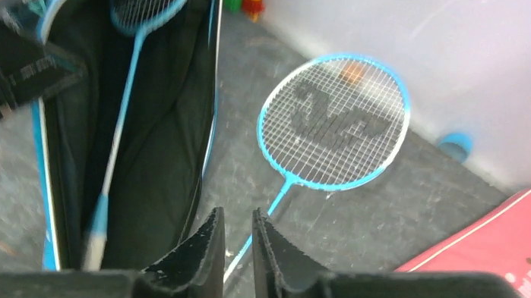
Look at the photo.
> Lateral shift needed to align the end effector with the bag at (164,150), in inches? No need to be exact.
Should be 4 in left.
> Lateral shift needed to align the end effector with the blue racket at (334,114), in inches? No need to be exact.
Should be 6 in right.
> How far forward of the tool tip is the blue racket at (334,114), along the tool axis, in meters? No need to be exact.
About 0.34 m.
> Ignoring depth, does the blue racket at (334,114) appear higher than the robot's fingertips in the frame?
Yes.
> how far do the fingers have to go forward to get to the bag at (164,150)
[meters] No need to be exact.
0.25 m more.
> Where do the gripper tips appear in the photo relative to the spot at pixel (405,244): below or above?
The gripper tips appear above the spot at pixel (405,244) in the photo.
